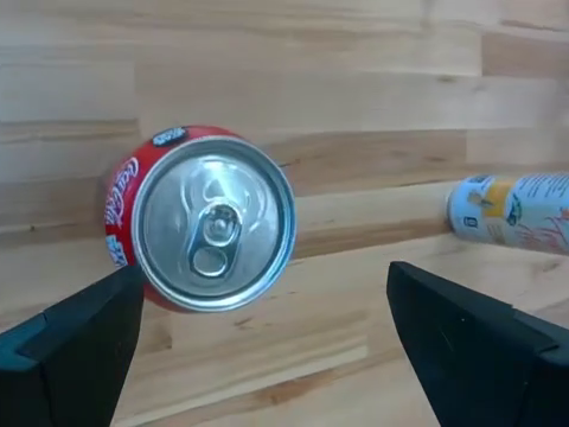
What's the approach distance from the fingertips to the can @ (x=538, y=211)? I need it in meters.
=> Around 0.150 meters
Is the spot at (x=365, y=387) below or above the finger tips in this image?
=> Below
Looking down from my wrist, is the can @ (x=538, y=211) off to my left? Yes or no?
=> No
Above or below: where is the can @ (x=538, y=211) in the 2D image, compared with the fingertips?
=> Above
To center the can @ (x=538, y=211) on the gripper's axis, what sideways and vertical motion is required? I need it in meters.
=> 0.200 meters to the right / 0.030 meters down
